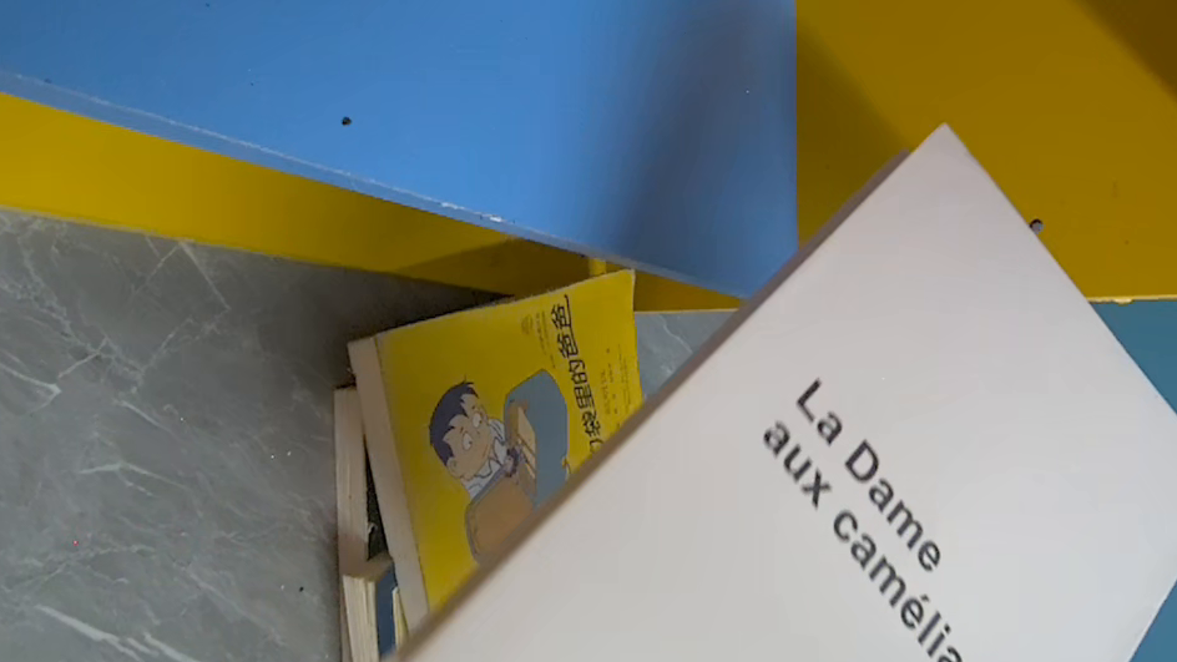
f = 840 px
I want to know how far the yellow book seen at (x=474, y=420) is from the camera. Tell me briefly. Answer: About 40.9 centimetres from the camera.
